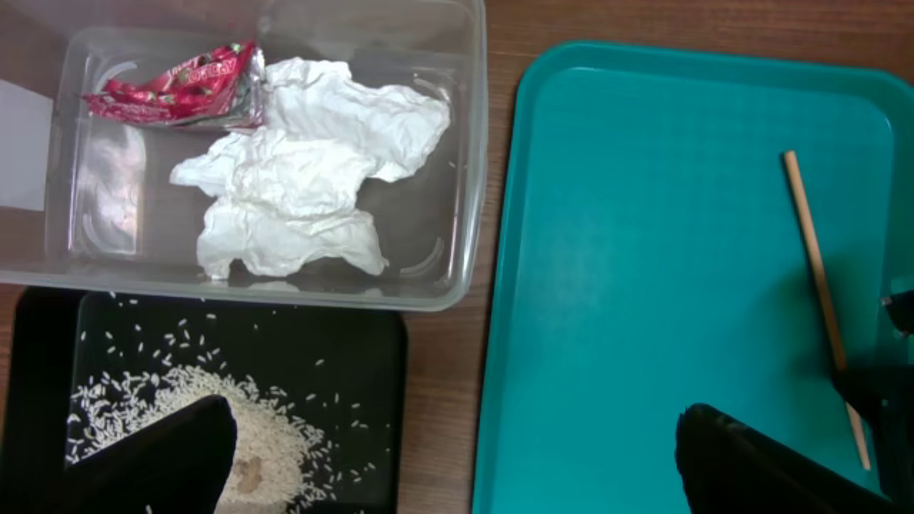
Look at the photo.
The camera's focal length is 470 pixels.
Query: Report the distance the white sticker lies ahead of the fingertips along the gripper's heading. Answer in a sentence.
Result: The white sticker is 23.8 centimetres ahead.
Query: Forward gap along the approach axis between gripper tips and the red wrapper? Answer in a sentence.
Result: I'd say 26.9 centimetres.
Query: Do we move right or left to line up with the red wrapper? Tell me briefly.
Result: Left, that's it.
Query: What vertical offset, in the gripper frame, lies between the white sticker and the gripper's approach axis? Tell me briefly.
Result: About 0.6 centimetres up.
